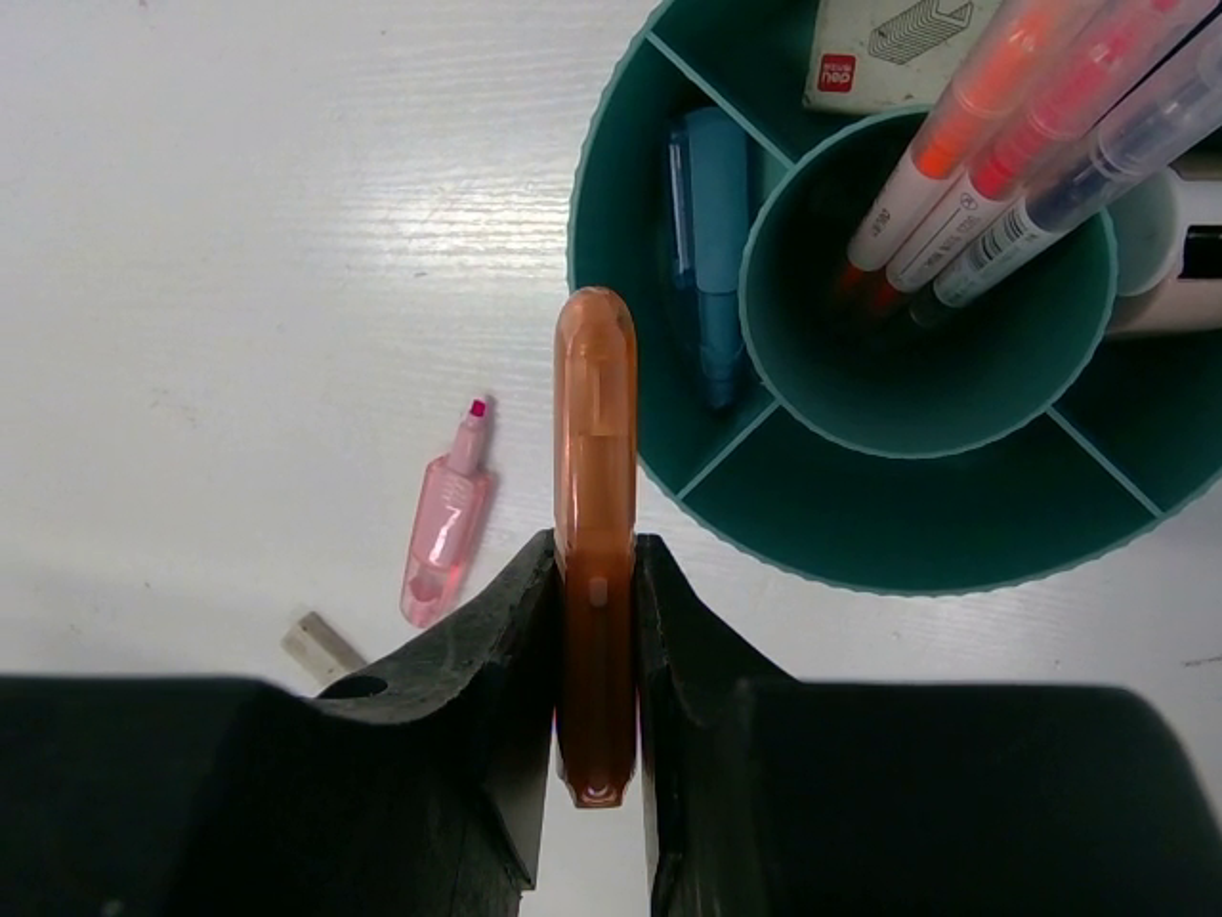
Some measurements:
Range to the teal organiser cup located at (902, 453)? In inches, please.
5.5 inches, roughly.

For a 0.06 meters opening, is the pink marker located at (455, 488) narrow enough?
Yes

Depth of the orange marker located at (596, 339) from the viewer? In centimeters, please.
Somewhere near 11.4 centimeters.

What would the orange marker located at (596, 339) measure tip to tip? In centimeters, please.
About 8.1 centimeters, I think.

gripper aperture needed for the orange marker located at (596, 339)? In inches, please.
The orange marker located at (596, 339): about 0.5 inches.

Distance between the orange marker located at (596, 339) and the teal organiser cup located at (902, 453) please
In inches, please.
Estimated: 2.5 inches.

